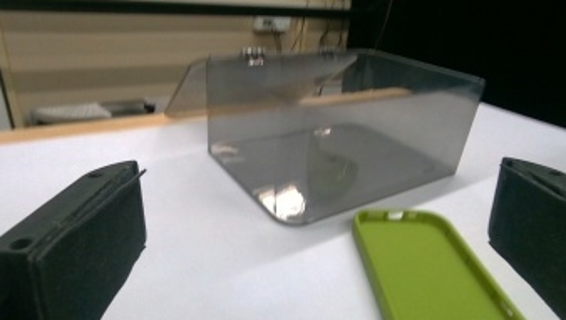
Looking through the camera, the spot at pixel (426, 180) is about 35.5 cm away.
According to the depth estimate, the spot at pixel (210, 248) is 25.1 cm from the camera.
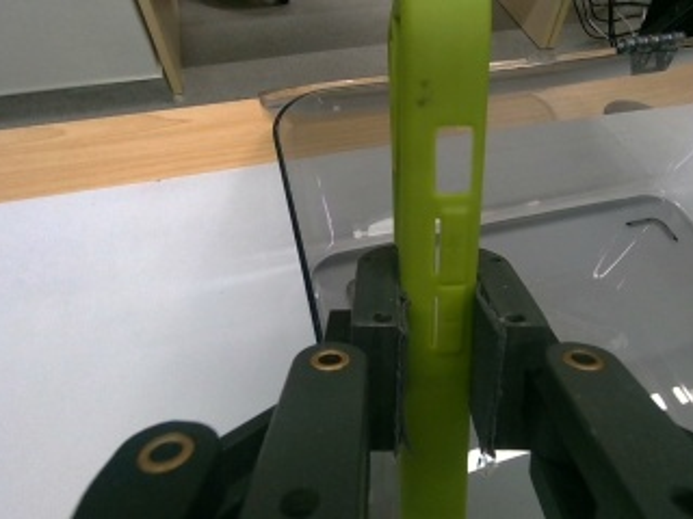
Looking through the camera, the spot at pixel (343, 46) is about 152.1 cm away.
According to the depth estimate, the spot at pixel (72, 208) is 27.6 cm from the camera.
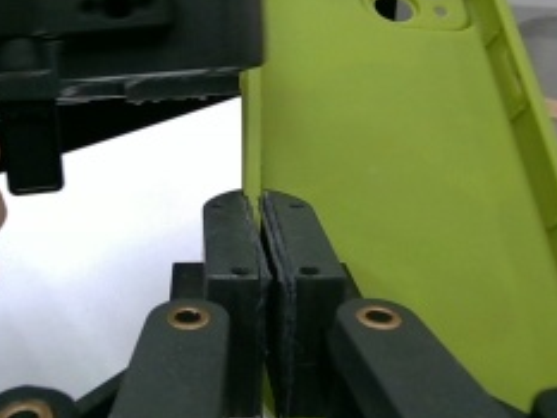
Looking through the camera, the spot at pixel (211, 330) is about 6.6 cm away.
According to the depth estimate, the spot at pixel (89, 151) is 45.7 cm from the camera.
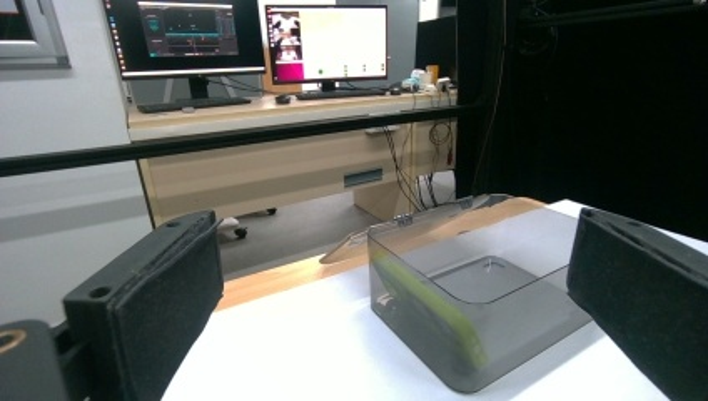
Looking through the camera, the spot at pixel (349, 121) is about 125.0 cm away.
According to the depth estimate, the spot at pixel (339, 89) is 194.6 cm from the camera.
